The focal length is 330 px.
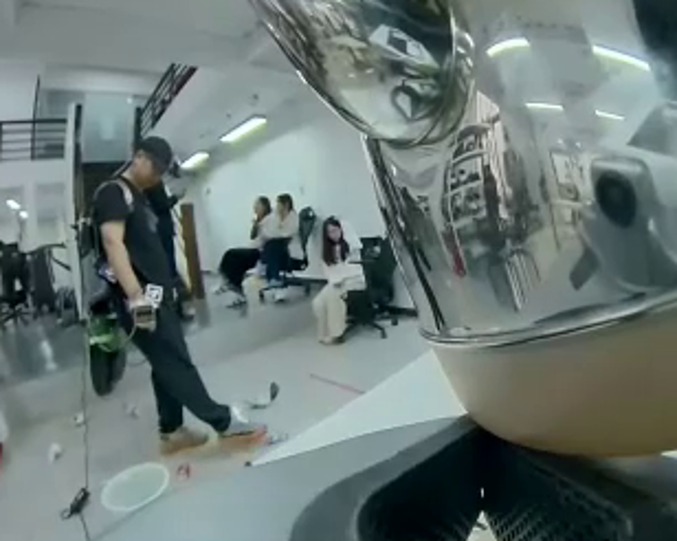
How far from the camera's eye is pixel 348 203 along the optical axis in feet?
13.019

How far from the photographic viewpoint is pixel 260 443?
5.797ft

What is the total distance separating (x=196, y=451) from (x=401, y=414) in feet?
5.606

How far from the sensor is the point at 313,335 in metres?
3.405

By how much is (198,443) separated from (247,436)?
0.917 ft

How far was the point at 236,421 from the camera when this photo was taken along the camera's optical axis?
201.8cm

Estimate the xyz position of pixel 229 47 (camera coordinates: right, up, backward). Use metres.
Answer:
(-1.162, 2.019, -2.937)

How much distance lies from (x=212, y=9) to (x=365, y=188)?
227.1 centimetres

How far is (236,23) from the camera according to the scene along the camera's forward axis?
2674 millimetres

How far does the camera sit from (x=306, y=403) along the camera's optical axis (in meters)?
2.114

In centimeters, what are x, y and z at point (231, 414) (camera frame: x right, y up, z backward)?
(-68.9, -86.4, -208.9)

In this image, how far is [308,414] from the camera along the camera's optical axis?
6.526ft

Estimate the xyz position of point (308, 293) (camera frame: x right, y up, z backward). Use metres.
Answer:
(-0.361, -0.278, -4.227)

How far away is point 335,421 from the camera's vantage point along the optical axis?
51.2cm

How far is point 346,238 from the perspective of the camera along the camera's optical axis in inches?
121.27

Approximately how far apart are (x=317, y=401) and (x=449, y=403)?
5.790ft

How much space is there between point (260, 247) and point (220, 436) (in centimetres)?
246.1
